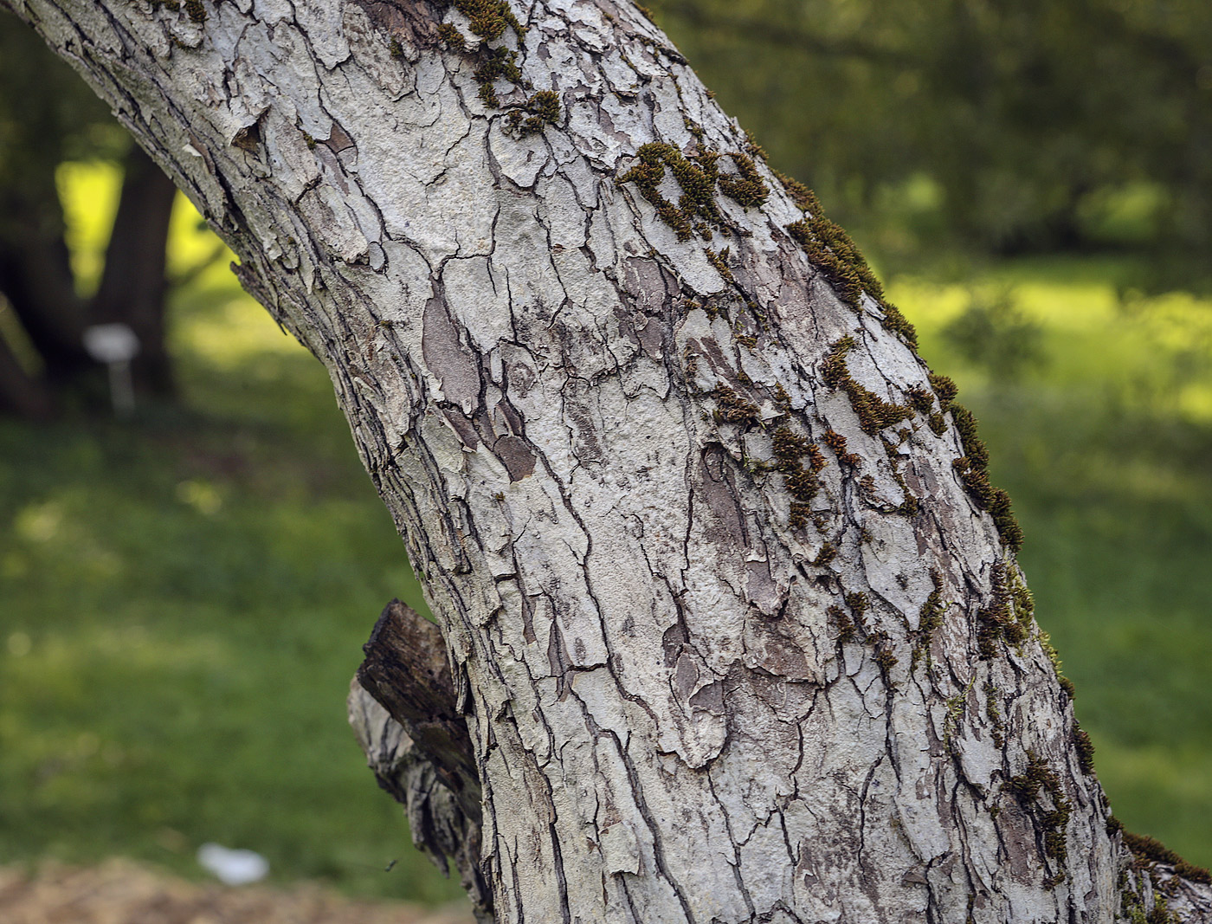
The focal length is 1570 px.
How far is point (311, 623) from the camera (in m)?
5.858
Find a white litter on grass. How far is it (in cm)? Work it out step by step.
Position in the image: (233, 865)
Opposite edges: (197, 855), (268, 873)
Size in pixels = √((268 - 197)² + (873 - 855)²) = 73 px
Physical size ≈ 20.0 cm
Distance from the camera = focal length × physical size / size in pixels = 1570 × 20.0 / 73 = 430.1 cm
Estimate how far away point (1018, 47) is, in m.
6.152
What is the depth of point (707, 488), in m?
2.338
